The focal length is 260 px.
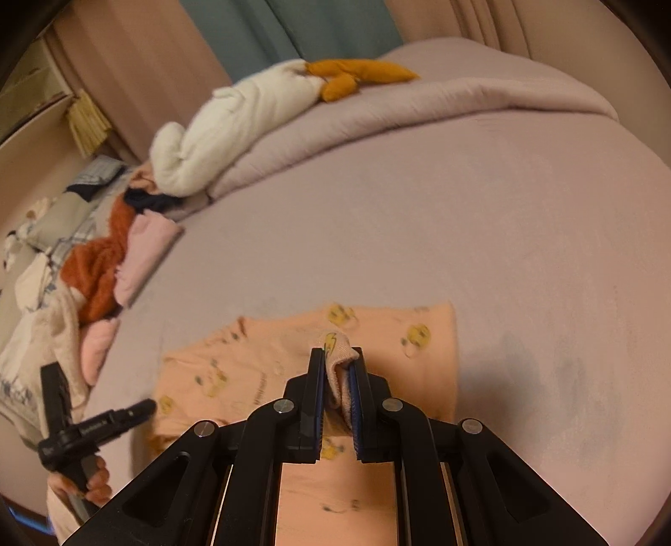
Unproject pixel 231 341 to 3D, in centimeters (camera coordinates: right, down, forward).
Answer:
(-12.0, 7.7, 27.7)

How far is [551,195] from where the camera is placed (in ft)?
0.736

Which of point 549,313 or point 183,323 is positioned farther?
point 183,323

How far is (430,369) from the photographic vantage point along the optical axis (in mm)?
176

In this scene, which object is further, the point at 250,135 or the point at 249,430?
the point at 250,135

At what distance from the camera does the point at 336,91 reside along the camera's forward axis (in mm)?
572

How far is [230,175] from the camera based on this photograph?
22.50 inches

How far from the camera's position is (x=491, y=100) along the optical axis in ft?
1.199

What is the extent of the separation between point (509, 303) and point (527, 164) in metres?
0.234

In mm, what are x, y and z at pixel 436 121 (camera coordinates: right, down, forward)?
(199, -305, 429)

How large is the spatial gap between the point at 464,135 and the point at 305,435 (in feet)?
1.563

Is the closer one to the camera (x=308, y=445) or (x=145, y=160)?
(x=308, y=445)

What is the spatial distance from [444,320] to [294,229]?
259 millimetres

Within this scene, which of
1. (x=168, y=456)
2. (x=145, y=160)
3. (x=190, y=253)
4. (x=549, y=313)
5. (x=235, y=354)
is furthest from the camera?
(x=145, y=160)

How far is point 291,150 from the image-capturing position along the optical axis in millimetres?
510

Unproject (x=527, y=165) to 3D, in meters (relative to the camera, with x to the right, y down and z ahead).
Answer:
(0.266, -0.155, 0.268)

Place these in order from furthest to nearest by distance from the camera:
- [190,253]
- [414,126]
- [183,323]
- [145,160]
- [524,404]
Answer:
1. [145,160]
2. [190,253]
3. [414,126]
4. [183,323]
5. [524,404]

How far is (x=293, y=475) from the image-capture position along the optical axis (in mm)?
160

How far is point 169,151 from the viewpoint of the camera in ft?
1.651

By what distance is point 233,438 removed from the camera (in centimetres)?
6.4

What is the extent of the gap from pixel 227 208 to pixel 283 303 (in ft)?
1.219

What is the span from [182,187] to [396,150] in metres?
0.502

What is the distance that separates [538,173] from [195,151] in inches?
26.35
